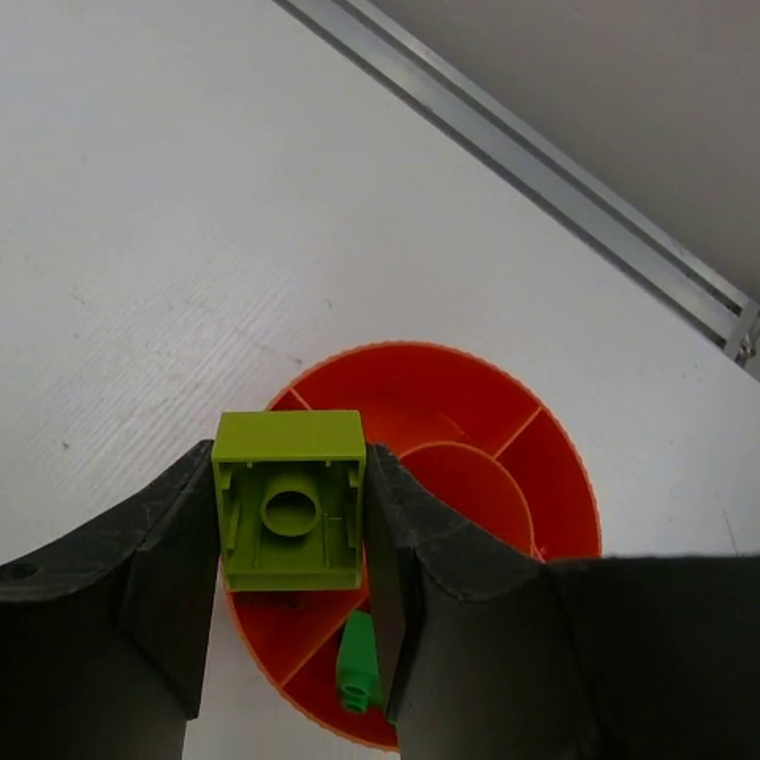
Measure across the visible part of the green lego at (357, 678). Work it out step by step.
Actual size ~ 3.4 cm
Edge pixels: (348, 616), (363, 713)
Size in pixels = sqrt((363 - 348)**2 + (713 - 616)**2) = 98 px
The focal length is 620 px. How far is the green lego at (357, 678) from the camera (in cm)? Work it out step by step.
Distance from the camera = focal length * actual size / size in pixels = 620 * 3.4 / 98 = 21.5 cm
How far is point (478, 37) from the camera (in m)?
0.412
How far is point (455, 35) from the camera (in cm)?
41.8
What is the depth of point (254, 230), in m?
0.342
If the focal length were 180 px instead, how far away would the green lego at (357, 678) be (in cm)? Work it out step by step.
Distance from the camera = focal length * actual size / size in pixels = 180 * 3.4 / 98 = 6.2 cm
